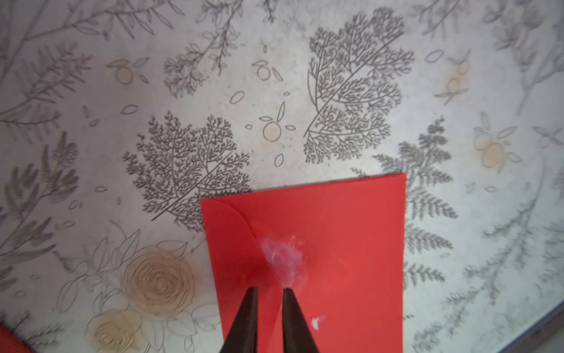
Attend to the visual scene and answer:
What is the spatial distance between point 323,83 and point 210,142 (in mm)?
61

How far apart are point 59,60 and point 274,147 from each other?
9.9cm

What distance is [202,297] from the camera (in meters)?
0.11

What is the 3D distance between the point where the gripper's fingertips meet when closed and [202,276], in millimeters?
41

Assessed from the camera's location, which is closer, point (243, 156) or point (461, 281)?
point (243, 156)

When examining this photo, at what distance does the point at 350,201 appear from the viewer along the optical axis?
104 mm

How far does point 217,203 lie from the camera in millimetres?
100

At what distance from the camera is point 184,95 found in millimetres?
91

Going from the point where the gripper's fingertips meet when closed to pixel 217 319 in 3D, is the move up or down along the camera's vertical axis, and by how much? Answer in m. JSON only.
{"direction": "down", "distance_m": 0.022}

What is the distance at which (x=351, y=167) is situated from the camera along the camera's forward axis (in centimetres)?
10.2

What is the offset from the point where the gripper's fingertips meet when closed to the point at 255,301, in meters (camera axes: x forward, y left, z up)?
(-0.011, 0.009, 0.003)

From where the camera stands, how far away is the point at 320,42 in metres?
0.09

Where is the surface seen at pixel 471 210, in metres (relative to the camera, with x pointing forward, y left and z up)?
(0.110, -0.110, -0.014)

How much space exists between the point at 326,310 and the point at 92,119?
151 mm

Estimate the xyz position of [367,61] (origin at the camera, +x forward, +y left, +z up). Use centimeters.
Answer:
(9.3, -4.4, 5.4)

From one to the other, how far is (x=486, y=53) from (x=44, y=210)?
22.7 centimetres

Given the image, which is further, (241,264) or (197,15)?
(241,264)

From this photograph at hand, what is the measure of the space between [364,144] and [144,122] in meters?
0.11

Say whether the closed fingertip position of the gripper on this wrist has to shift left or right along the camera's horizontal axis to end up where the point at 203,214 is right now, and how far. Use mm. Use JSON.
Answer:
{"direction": "left", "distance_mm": 36}

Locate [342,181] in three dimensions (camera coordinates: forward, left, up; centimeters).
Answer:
(10.3, -3.5, 0.1)

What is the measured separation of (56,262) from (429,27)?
0.21 metres

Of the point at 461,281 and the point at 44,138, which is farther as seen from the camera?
the point at 461,281

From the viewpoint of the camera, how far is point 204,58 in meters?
0.09

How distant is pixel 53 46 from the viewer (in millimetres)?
84

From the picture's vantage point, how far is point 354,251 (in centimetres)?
10.9
